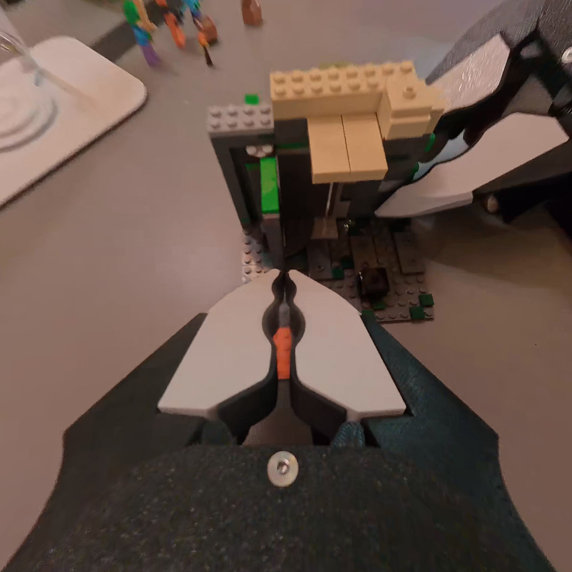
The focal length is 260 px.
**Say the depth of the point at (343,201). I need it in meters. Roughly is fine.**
0.17

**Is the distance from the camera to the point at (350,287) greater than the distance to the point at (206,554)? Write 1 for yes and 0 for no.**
1

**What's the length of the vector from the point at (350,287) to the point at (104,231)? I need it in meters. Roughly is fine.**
0.20

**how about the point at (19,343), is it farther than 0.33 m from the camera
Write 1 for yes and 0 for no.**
0

